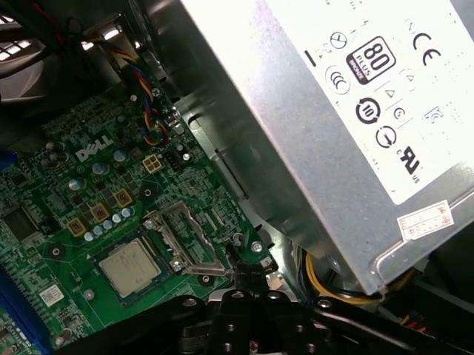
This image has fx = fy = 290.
1. What gripper opening do I need for the cpu?
(A) 1.3 inches (B) 0.9 inches
(A)
2. Tell me: the cpu or the power supply, which is nearer the camera?
(A) the cpu (B) the power supply
(B)
